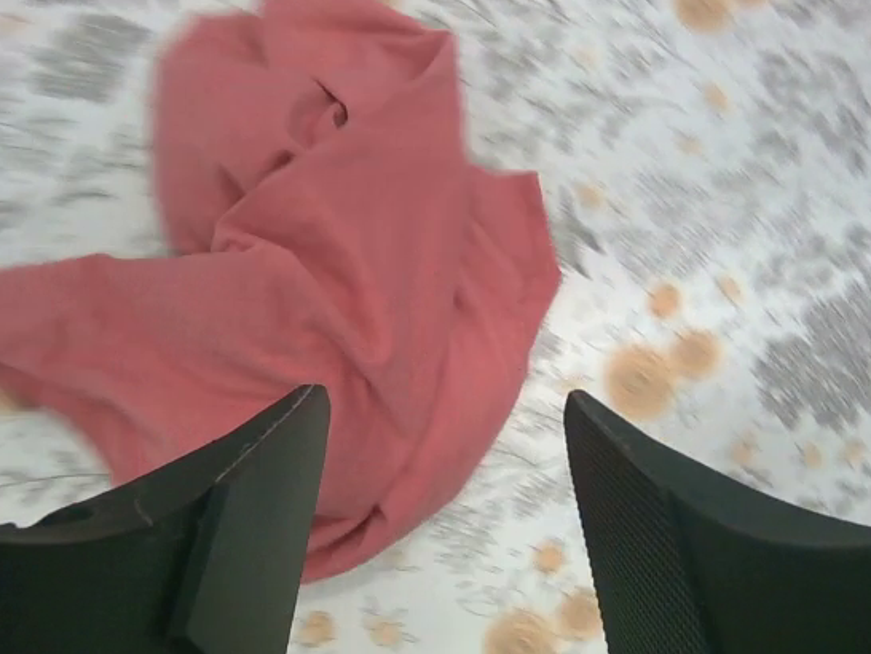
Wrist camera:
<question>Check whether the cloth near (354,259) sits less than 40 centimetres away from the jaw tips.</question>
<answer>Yes.</answer>
